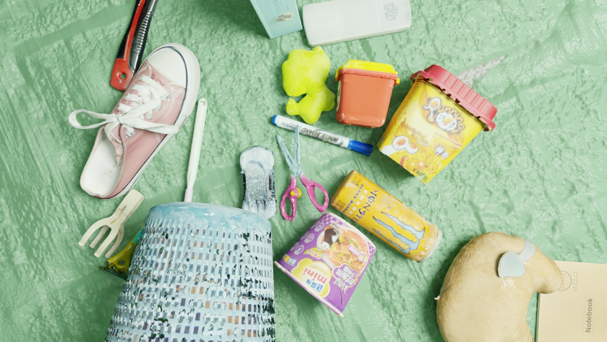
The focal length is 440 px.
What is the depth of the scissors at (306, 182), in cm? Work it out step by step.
Edges: (297, 125), (321, 212)
Physical size across the view ≈ 12.2 cm
Size in pixels = √((321 - 297)² + (212 - 125)²) = 90 px
Depth = focal length · physical size / size in pixels = 440 · 12.2 / 90 = 59.6 cm
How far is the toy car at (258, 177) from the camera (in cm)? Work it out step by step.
Edges: (256, 145), (259, 215)
Physical size across the view ≈ 9.6 cm
Size in pixels = √((259 - 256)² + (215 - 145)²) = 70 px
Depth = focal length · physical size / size in pixels = 440 · 9.6 / 70 = 60.3 cm
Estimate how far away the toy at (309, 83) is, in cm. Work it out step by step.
Edges: (313, 48), (313, 123)
Physical size across the view ≈ 10.4 cm
Size in pixels = 123 - 48 = 75 px
Depth = focal length · physical size / size in pixels = 440 · 10.4 / 75 = 61.0 cm
